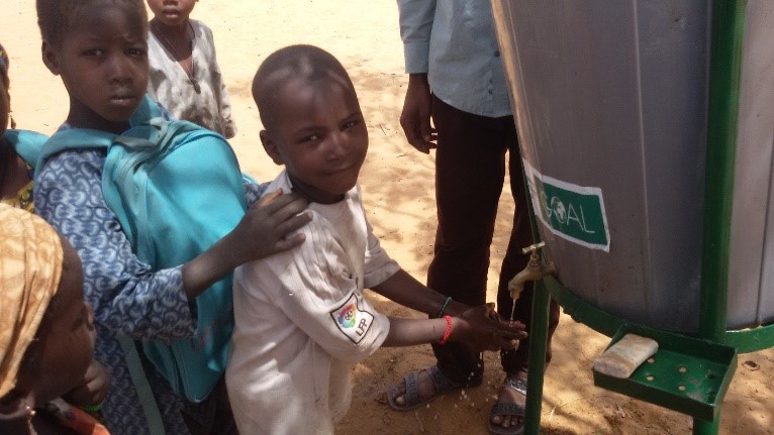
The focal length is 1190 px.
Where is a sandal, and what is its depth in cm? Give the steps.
Pixel: (414, 390)
Opposite edges: (387, 400), (448, 379)
Apparent span = sqrt((448 - 387)^2 + (400 - 379)^2) = 65 px
Physical span: about 18.4 cm
Depth = focal length * physical span / apparent span = 1190 * 18.4 / 65 = 336.9 cm
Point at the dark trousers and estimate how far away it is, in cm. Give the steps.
Pixel: (476, 229)
Opposite edges: (470, 114), (480, 383)
Apparent span = sqrt((480 - 470)^2 + (383 - 114)^2) = 269 px
Physical span: about 70.4 cm
Depth = focal length * physical span / apparent span = 1190 * 70.4 / 269 = 311.4 cm
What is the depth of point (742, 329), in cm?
220.4
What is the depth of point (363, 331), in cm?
241.3
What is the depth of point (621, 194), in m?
2.177
